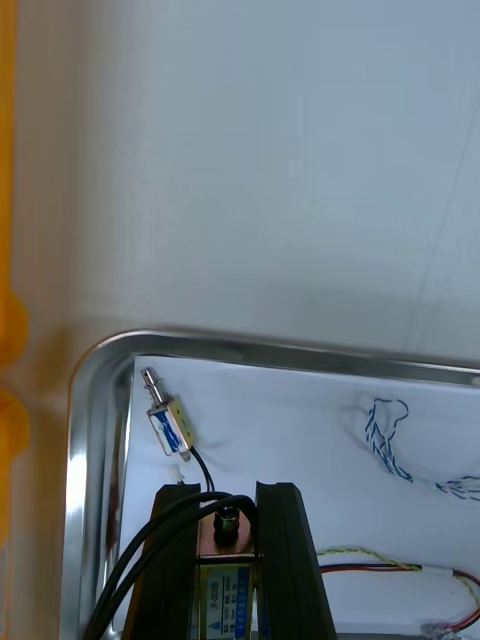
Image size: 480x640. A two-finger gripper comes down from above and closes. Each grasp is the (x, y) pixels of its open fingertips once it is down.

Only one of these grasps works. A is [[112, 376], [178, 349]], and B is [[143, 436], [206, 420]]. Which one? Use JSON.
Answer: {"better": "B", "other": "slips"}

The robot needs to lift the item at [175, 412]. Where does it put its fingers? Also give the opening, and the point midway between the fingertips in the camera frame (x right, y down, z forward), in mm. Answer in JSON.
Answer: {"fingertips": [[142, 437], [206, 412]], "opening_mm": 41, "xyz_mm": [-33, 68, 233]}

